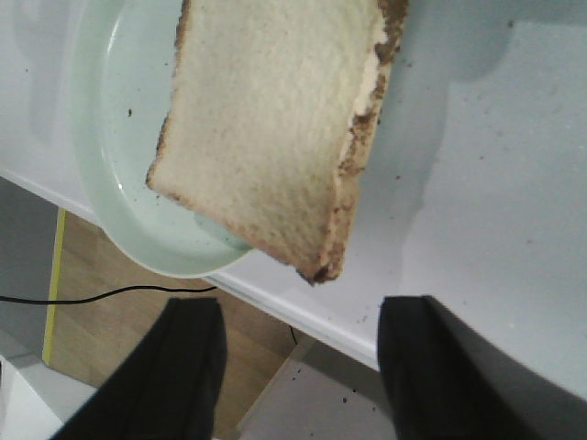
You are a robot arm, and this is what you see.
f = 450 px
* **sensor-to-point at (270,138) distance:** 6.9 in
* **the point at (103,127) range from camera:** 11.3 in
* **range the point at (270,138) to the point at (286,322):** 3.7 in
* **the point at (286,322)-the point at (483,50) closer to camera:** the point at (483,50)
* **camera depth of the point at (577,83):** 6.0 in
